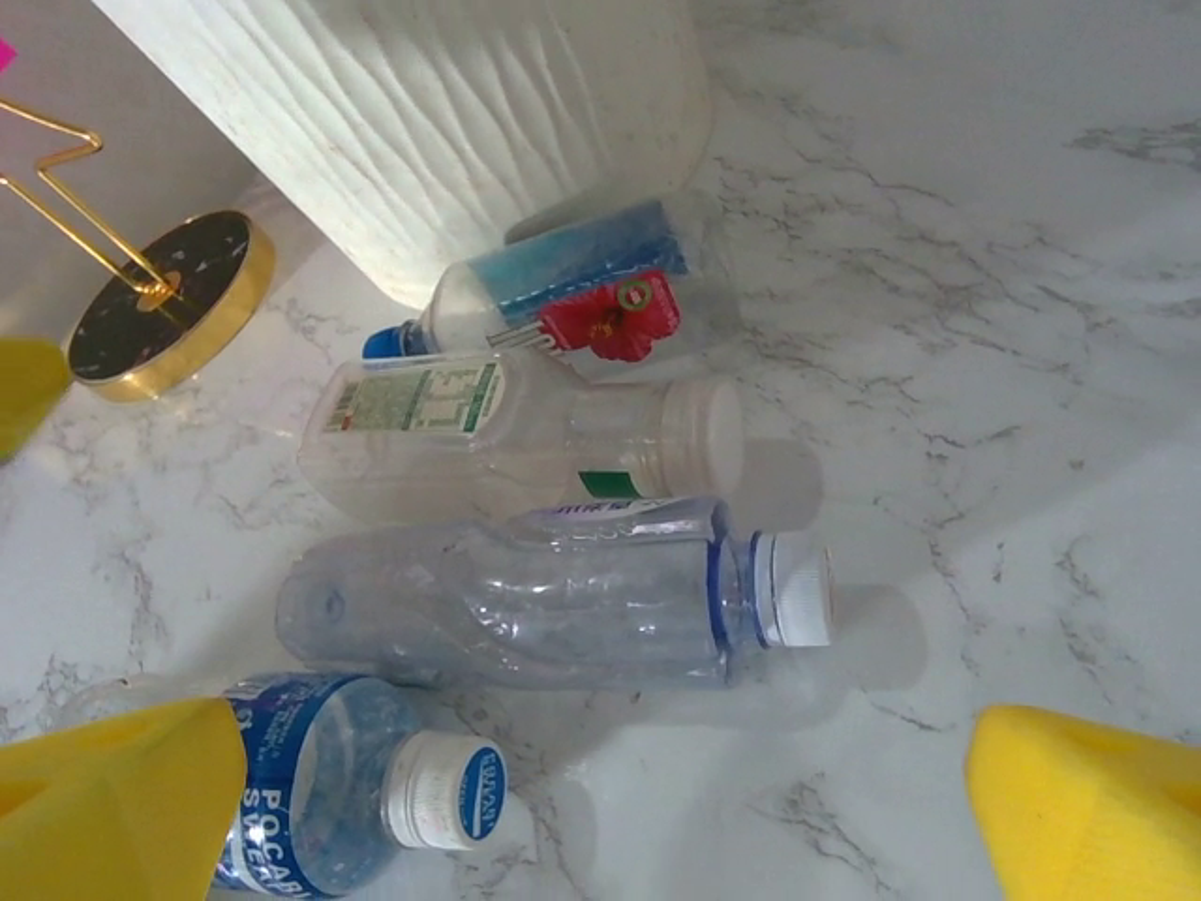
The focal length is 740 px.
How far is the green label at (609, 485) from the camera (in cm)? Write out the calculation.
True span ≈ 1.7 cm
Opposite edges: (584, 485), (633, 485)
Span in the image = 633 − 584 = 49 px
Depth = focal length × true span ÷ span in the image = 740 × 1.7 ÷ 49 = 25.7 cm
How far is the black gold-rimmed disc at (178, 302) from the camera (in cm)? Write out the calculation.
True span ≈ 14.4 cm
Opposite edges: (92, 389), (254, 227)
Span in the image = √((254 − 92)² + (389 − 227)²) = 229 px
Depth = focal length × true span ÷ span in the image = 740 × 14.4 ÷ 229 = 46.5 cm
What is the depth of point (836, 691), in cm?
21.6
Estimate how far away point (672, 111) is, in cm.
33.8
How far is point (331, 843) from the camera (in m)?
0.20
